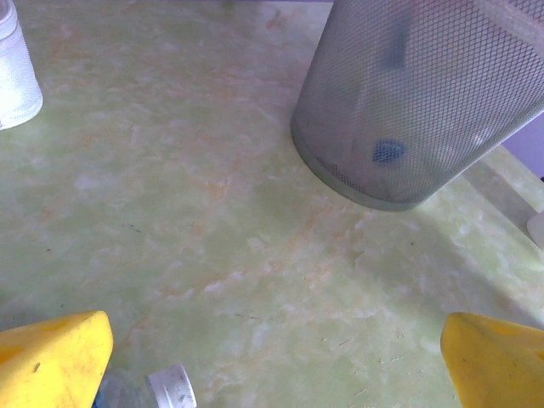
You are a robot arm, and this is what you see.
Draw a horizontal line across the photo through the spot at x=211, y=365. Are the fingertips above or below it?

above

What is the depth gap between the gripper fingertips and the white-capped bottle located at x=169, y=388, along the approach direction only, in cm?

4.4 centimeters

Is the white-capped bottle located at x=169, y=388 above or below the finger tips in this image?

below

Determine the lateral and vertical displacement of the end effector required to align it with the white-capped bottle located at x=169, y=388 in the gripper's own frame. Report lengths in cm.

6.1 centimeters to the left / 11.3 centimeters down

